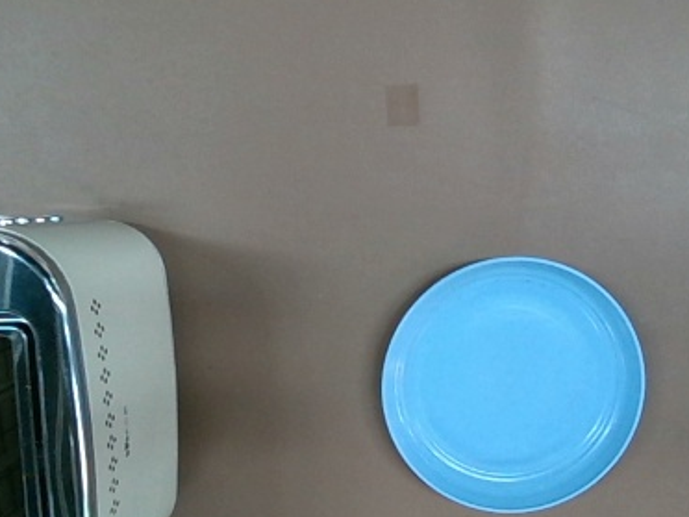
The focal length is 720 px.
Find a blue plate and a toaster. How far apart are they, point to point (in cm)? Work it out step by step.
Blue plate: pixel (513, 364), depth: about 55.1 cm
Toaster: pixel (25, 323), depth: about 36.6 cm
Gap across the image: about 28.3 cm
Depth gap = 55.1 - 36.6 = 18.5 cm
Total distance = sqrt(gap across the image^2 + depth gap^2) = sqrt(28.3^2 + 18.5^2) = 33.8 cm
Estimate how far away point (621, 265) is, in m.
0.550
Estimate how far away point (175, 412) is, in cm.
53.5
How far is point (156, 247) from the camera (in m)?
0.540
